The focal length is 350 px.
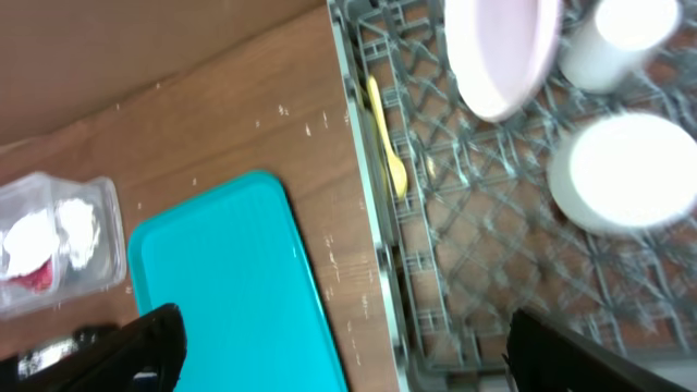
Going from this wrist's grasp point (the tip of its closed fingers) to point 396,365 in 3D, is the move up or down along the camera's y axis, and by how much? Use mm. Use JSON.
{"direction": "down", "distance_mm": 132}

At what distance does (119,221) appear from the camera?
60.6 cm

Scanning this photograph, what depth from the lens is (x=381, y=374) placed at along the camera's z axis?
1.468 ft

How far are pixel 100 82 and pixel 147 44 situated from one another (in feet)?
0.437

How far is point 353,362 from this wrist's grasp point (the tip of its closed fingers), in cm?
40.9

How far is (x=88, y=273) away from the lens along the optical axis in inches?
23.86

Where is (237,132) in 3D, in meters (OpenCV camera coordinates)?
(-0.169, -0.098, 0.555)

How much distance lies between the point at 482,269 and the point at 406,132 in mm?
191

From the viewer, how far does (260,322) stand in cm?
50.7

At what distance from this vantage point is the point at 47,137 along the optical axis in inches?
27.44

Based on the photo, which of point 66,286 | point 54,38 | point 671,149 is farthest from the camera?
point 66,286

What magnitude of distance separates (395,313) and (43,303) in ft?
2.237

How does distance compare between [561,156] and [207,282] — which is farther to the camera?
[207,282]

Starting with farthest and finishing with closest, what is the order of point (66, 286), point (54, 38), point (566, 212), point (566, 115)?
point (66, 286) > point (54, 38) > point (566, 115) > point (566, 212)

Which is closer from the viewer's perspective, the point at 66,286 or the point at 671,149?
the point at 671,149

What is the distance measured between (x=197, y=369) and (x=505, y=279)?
460 millimetres

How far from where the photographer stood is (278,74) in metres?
0.542

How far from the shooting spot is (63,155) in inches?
26.66

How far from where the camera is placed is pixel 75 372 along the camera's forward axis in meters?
0.060

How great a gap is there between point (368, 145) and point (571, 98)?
23.3 cm

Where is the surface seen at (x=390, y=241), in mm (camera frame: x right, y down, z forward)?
(50, 52, 396)

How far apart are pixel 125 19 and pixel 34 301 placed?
54.9cm

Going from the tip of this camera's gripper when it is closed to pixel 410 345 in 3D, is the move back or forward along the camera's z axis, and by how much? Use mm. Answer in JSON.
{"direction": "forward", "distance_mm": 273}

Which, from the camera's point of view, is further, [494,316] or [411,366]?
[494,316]

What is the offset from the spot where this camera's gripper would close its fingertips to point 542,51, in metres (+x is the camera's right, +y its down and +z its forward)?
(0.150, -0.143, 0.171)

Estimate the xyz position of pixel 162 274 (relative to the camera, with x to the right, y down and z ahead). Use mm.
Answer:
(-297, 131, 571)

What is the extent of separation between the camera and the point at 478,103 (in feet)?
1.238
